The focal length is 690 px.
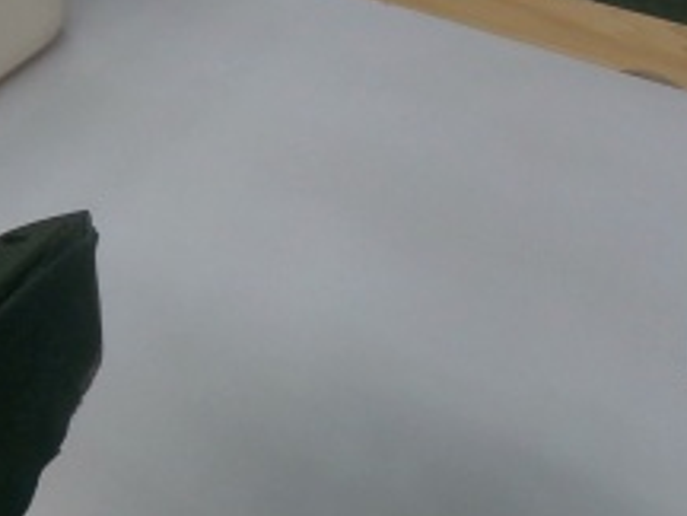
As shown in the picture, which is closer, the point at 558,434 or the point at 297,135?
the point at 558,434

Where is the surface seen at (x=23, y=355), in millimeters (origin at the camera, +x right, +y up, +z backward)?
(-33, -10, -72)

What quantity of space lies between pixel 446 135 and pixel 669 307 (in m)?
0.123

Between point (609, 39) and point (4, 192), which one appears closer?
point (4, 192)

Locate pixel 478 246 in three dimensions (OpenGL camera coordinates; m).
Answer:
(0.055, 0.005, -0.287)

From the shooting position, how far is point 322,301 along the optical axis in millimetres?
269

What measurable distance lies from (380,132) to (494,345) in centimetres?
12.1

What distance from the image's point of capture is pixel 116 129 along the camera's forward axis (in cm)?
32.5

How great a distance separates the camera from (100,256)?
0.913 ft

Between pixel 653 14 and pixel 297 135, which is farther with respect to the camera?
pixel 653 14

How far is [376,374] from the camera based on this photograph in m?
0.251

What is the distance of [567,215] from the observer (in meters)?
0.299

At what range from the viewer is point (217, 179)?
0.306 m

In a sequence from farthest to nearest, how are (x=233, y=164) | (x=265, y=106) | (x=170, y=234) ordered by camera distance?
(x=265, y=106), (x=233, y=164), (x=170, y=234)

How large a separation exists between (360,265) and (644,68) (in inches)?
9.24

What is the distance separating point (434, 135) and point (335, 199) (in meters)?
0.063

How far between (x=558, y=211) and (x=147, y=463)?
193 mm

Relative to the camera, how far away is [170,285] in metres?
0.270

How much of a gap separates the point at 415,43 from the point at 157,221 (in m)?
0.177

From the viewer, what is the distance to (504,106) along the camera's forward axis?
342 millimetres

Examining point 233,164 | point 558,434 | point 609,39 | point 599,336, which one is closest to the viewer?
point 558,434

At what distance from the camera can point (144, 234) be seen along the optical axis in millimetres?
285

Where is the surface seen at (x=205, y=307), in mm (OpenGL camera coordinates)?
(-53, -18, -265)
